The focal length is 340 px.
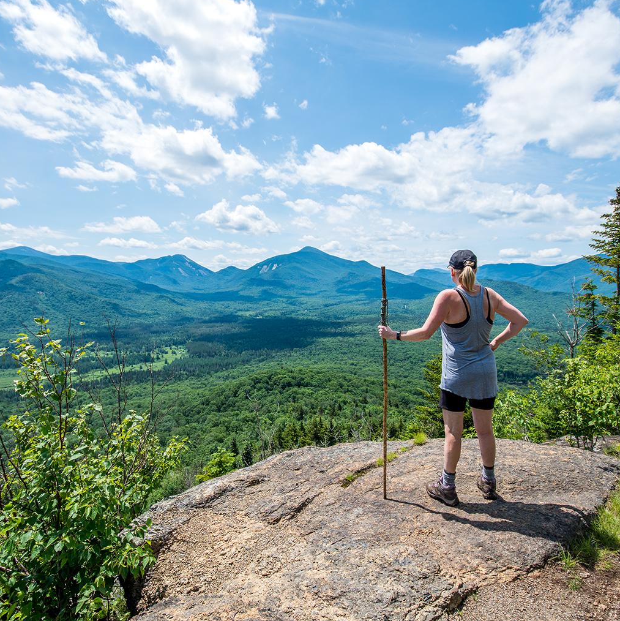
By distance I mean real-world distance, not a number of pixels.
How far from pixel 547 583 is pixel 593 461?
9.84 feet

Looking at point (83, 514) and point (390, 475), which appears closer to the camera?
point (83, 514)

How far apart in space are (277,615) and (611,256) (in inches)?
1113

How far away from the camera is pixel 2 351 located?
3.97 meters

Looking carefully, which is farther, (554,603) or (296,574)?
(296,574)

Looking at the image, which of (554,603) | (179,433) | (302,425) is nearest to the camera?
(554,603)

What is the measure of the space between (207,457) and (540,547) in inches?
2540

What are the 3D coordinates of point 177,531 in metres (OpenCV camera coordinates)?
(-1.77, 2.96, 4.55)

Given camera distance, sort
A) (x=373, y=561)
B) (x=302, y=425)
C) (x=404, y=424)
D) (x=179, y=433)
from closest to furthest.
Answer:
(x=373, y=561), (x=404, y=424), (x=302, y=425), (x=179, y=433)

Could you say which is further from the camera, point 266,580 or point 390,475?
point 390,475

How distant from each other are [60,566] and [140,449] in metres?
1.70

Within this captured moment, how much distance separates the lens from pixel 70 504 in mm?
3449

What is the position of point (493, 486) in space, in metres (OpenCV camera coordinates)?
(2.25, 2.16, 4.15)

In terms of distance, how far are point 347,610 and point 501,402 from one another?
1268cm

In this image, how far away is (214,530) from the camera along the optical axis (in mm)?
4535

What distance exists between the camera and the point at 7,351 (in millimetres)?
4002

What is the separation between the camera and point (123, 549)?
3557mm

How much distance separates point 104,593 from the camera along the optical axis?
348cm

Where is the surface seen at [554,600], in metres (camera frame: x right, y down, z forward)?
(2.02, 2.39, 2.79)

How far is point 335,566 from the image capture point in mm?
3394

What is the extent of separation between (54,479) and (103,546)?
0.89 metres

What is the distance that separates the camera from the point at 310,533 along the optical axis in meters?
4.08

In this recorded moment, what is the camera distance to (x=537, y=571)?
10.1 feet
